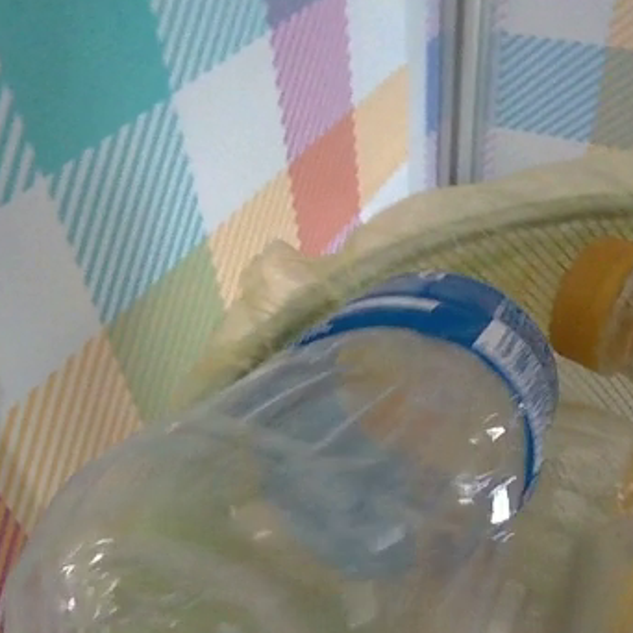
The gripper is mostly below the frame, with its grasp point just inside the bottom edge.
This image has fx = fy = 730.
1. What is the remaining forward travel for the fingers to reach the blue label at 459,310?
0.072 meters
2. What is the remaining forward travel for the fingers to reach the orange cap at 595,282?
0.133 meters
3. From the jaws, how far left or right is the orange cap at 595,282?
0.076 meters to the right
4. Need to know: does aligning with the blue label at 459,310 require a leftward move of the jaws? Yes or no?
no
